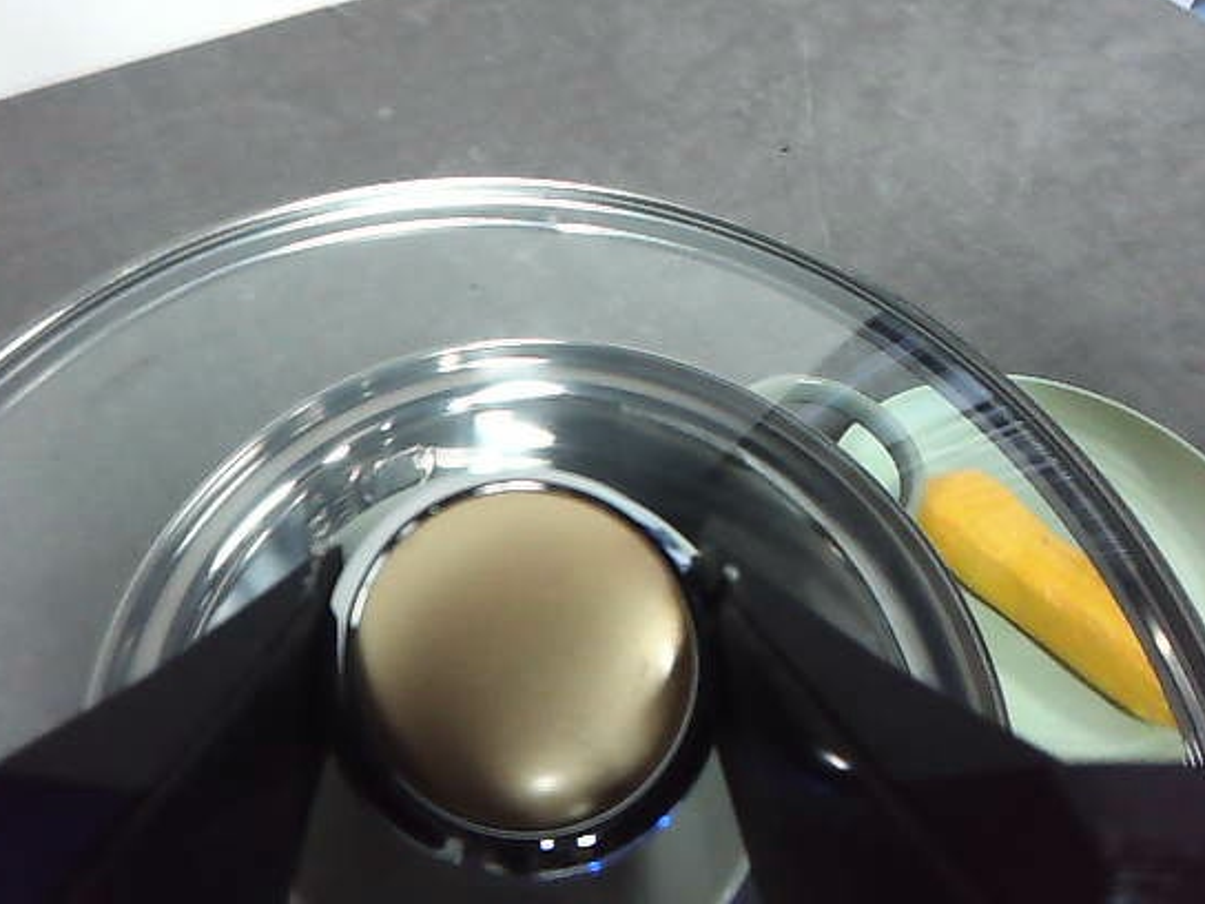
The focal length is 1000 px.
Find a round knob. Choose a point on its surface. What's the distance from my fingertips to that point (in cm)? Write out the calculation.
Where the fingertips would meet: at (519, 576), depth ≈ 13.3 cm
Round knob: at (526, 637), depth ≈ 10.7 cm
Forward = object depth - fingertip depth = 10.7 - 13.3 = -2.6 cm
Right of the fingertips ≈ 0.1 cm
Down from the fingertips ≈ 0.1 cm
Total distance = √(forward² + right² + down²) = √((-2.6)² + 0.1² + 0.1²) = 2.6 cm
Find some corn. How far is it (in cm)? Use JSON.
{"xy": [1002, 550], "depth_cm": 42.0}
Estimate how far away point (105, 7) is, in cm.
63.2
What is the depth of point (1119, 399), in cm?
51.9
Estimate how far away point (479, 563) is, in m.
0.110
